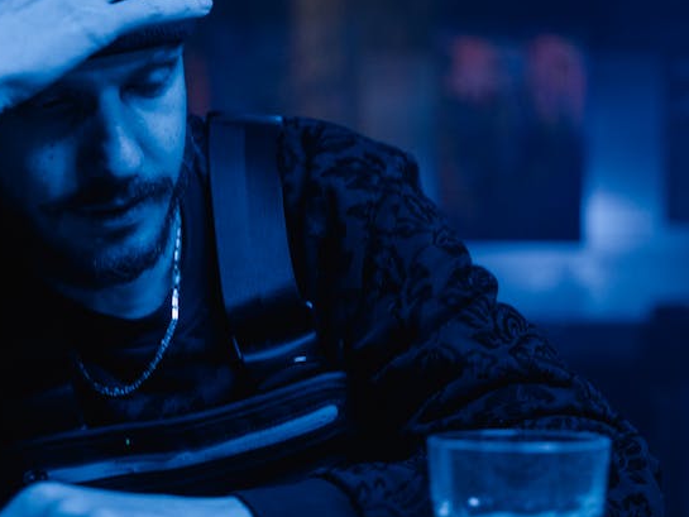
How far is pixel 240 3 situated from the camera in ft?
19.0

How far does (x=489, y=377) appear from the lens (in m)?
1.10

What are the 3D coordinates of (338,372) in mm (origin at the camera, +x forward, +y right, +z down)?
(1235, -6, 112)

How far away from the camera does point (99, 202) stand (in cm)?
110

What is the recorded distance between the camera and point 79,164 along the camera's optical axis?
109 cm

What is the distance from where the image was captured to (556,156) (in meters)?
5.91

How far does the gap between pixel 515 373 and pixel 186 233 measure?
0.37 metres

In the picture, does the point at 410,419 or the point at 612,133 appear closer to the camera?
the point at 410,419

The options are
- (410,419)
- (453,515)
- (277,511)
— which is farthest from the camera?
(410,419)

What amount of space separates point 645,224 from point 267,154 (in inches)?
195

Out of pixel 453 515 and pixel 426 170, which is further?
pixel 426 170

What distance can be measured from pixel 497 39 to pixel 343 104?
80cm

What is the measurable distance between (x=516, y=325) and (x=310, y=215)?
23cm

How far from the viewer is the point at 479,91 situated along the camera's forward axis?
5906 mm

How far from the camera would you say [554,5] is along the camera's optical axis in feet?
19.6

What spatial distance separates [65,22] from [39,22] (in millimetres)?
23

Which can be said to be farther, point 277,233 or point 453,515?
point 277,233

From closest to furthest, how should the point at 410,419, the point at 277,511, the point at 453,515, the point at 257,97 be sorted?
1. the point at 453,515
2. the point at 277,511
3. the point at 410,419
4. the point at 257,97

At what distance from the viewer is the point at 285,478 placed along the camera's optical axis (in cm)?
121

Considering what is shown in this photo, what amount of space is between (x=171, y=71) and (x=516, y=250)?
15.9 ft

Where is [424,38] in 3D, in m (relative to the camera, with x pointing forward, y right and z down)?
(5.90, 0.37, -1.03)

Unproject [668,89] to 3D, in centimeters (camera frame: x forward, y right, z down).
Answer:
(603, 156, -82)

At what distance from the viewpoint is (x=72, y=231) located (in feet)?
3.70
